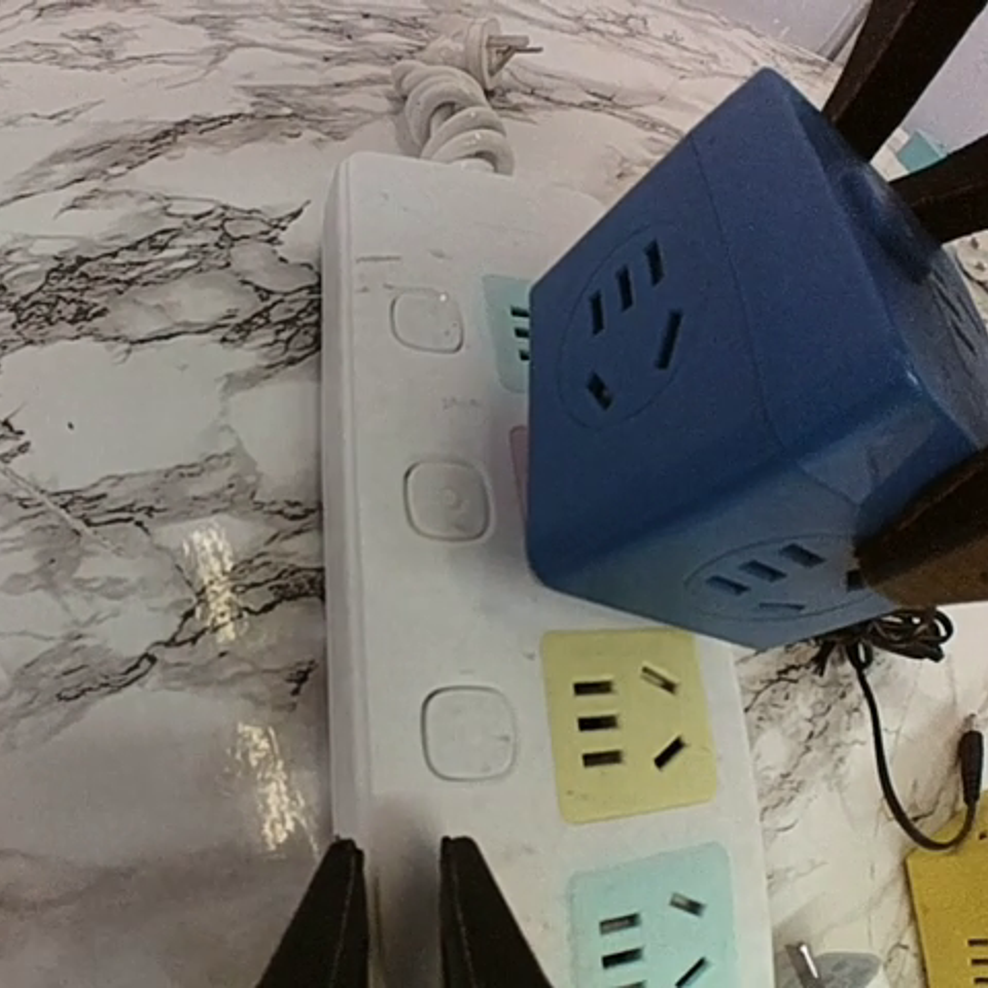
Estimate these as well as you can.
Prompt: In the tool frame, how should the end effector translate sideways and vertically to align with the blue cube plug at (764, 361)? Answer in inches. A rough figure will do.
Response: right by 2in; up by 3in

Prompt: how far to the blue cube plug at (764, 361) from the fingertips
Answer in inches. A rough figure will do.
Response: about 3in

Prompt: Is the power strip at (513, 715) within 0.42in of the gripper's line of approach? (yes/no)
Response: no

